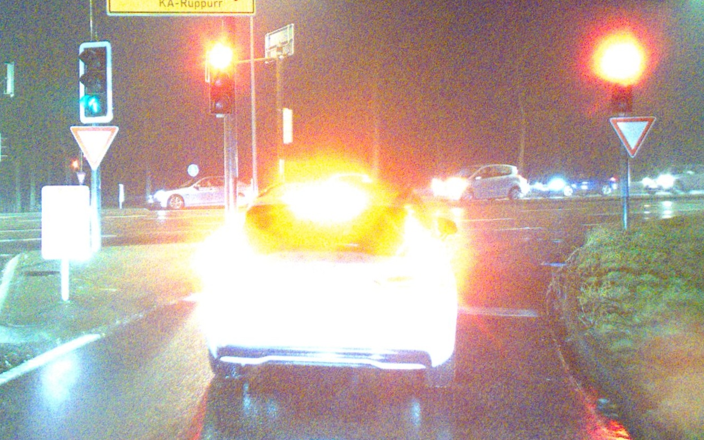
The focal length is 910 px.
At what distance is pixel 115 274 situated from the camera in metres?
12.4

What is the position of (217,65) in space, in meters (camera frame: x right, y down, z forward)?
(-5.53, -6.05, 37.11)

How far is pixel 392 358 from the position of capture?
5.89m

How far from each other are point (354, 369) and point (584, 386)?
1970 millimetres

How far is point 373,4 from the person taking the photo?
52.4 m

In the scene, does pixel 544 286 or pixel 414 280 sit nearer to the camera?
pixel 414 280

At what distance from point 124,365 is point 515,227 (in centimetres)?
1766

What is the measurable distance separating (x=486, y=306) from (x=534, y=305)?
554mm

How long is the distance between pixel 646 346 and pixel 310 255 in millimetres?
3207

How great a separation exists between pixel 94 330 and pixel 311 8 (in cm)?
790

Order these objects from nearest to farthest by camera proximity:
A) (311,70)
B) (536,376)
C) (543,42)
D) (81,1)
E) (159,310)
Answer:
(536,376) → (159,310) → (81,1) → (311,70) → (543,42)

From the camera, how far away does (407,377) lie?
19.8 ft

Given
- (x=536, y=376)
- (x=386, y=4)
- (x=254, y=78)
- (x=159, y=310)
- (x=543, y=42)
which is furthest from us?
(x=543, y=42)

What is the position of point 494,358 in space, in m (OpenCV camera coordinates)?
(1.20, 1.11, 7.87)

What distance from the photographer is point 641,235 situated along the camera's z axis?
17.1 meters

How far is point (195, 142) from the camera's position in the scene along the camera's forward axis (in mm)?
50495

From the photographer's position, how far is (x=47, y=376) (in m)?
7.07

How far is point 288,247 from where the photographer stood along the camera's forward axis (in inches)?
239

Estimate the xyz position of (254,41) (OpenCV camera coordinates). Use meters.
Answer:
(-3.35, -5.87, 31.17)

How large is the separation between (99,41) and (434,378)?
1094cm

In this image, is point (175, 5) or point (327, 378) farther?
point (175, 5)

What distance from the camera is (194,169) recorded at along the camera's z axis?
50793 millimetres

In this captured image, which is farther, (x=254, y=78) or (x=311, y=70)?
(x=311, y=70)
